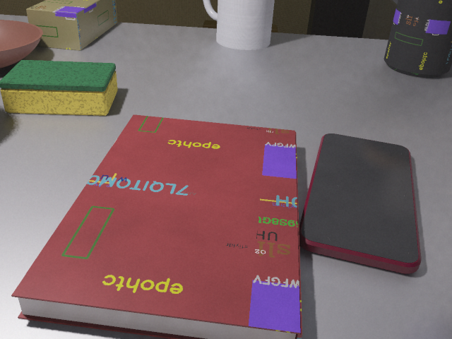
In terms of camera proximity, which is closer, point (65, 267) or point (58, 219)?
point (65, 267)

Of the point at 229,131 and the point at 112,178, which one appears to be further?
the point at 229,131

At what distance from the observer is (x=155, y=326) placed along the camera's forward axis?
0.217m

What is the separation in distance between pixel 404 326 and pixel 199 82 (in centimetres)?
33.8

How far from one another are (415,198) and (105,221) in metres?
0.218

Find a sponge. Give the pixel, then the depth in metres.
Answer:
[59, 87], 0.398 metres

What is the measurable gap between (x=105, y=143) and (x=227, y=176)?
121mm

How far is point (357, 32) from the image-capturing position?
9.530 feet

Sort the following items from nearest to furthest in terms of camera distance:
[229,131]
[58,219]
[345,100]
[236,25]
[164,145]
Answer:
[58,219] → [164,145] → [229,131] → [345,100] → [236,25]

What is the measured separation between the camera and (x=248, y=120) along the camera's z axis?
423 mm

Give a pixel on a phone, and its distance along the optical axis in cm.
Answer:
(362, 205), 30.4 cm

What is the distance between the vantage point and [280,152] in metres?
0.342

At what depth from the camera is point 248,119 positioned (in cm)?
42.4

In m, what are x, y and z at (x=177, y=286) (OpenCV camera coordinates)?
(-0.024, 0.058, 0.224)

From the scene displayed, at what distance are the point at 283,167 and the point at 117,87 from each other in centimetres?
23.0

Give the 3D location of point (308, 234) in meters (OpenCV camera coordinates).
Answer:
(0.051, 0.040, 0.275)

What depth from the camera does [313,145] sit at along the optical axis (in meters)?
0.388

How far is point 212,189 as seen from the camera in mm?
296

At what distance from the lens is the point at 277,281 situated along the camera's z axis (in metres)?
0.231
